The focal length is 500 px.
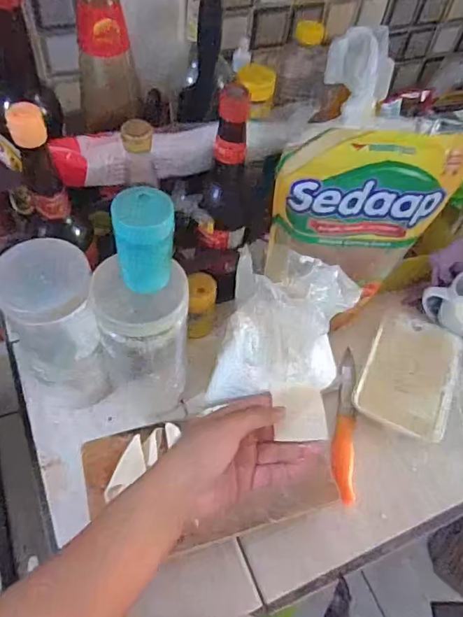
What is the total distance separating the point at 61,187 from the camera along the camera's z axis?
49.7 centimetres

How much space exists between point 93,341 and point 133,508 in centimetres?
20.7

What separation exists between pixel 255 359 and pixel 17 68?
0.374 metres

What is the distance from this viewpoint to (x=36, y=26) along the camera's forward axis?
517mm

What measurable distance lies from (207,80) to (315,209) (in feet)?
0.581

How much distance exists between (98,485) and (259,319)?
23.8cm

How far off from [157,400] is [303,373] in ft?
0.597

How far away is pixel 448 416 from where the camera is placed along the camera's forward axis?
1.994 feet

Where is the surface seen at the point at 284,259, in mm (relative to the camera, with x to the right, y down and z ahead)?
(63, -58, 589)

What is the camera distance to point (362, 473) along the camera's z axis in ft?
1.966

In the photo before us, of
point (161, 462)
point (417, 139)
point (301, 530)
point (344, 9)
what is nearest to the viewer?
point (161, 462)

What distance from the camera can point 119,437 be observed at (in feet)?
1.751

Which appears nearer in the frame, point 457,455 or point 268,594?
point 268,594

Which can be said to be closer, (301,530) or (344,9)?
(301,530)

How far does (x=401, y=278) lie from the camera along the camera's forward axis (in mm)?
686

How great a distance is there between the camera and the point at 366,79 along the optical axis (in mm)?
557

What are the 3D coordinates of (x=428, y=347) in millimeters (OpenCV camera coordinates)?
(265, 52, 668)

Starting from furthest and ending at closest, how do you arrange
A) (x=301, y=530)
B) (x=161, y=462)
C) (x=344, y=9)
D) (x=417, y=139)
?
(x=344, y=9) > (x=301, y=530) > (x=417, y=139) > (x=161, y=462)

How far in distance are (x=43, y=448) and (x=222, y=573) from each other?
0.794 feet

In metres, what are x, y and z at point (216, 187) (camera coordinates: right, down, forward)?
(-0.018, -0.141, 0.582)

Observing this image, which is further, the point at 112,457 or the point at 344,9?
the point at 344,9

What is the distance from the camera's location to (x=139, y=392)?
60.3 centimetres

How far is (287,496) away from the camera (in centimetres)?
51.6
